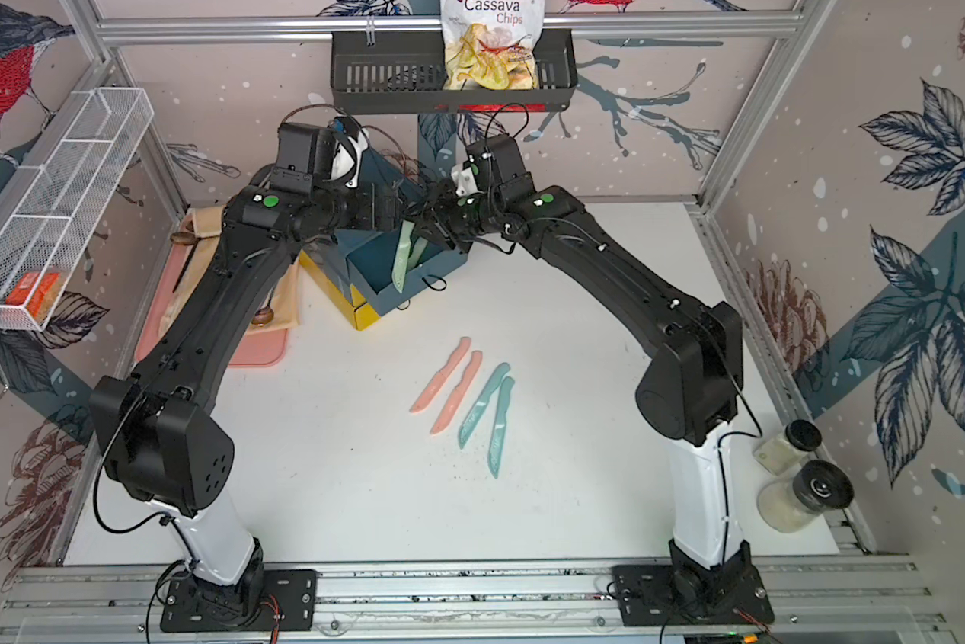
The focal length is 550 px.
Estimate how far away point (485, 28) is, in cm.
84.4
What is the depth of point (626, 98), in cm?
111.5
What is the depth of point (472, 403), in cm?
92.9
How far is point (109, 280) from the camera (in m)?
1.015
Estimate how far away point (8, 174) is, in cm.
76.9
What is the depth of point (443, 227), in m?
0.779
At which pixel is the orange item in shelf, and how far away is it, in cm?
(40, 301), 66.8 cm
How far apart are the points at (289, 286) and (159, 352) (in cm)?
58.9
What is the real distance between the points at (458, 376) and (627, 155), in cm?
63.6
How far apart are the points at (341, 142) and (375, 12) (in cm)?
43.5
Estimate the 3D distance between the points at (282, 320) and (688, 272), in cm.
80.3
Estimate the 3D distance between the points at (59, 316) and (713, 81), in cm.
125.0
